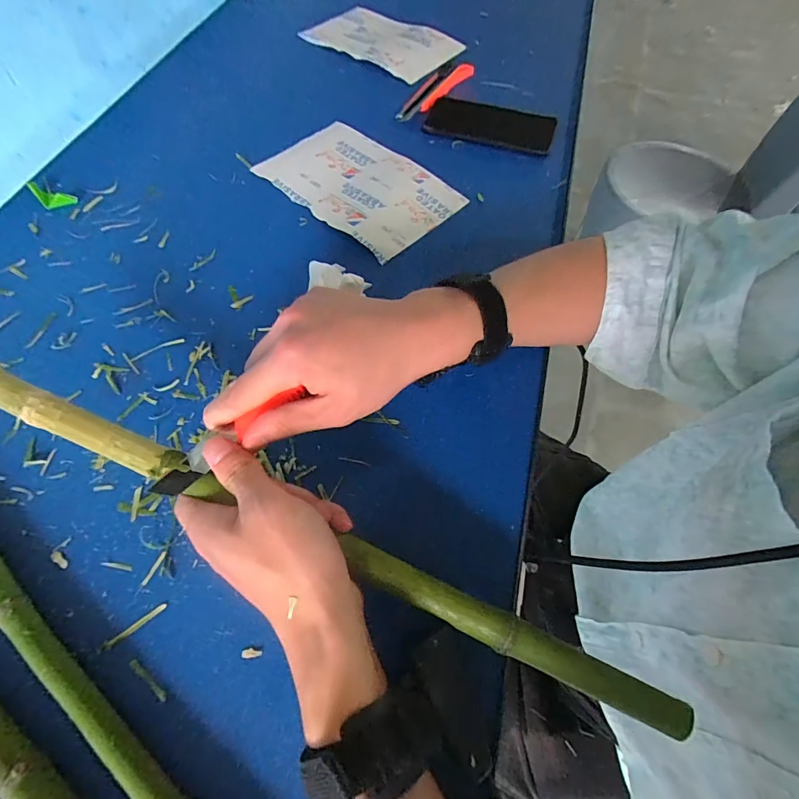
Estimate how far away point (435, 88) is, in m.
0.550
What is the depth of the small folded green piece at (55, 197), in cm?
46.3
